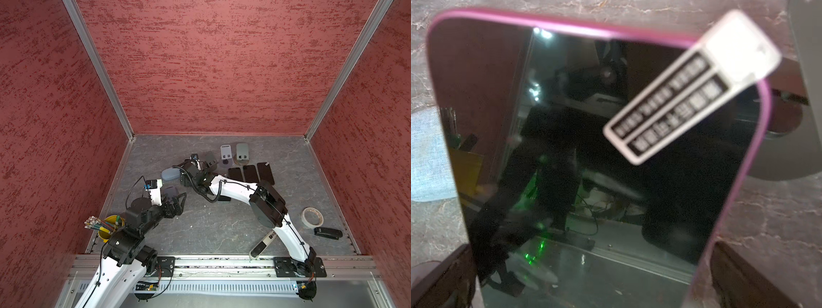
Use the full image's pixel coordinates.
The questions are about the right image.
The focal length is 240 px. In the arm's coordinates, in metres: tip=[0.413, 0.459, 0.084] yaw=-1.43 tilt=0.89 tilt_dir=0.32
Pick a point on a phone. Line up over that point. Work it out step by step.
Phone: at (595, 172)
Where the gripper would land: (586, 258)
Gap right in the image ≈ 0.013 m
Gap up in the image ≈ 0.020 m
Image right, in the arm's axes = (cos(yaw), sin(yaw)) = (cos(-1.43), sin(-1.43)) = (0.140, -0.990)
Image up, in the arm's axes = (-sin(yaw), cos(yaw)) = (0.990, 0.140)
Move = gap right × image right + gap up × image up = 0.013 × (0.140, -0.990) + 0.020 × (0.990, 0.140) = (0.022, -0.010) m
Goal = tip + move = (0.413, 0.459) + (0.022, -0.010) = (0.435, 0.449) m
Distance to move = √(0.022² + (-0.010)²) = 0.024 m
Lined up to begin with (within 0.02 m)? 0.024 ≥ 0.02, so no
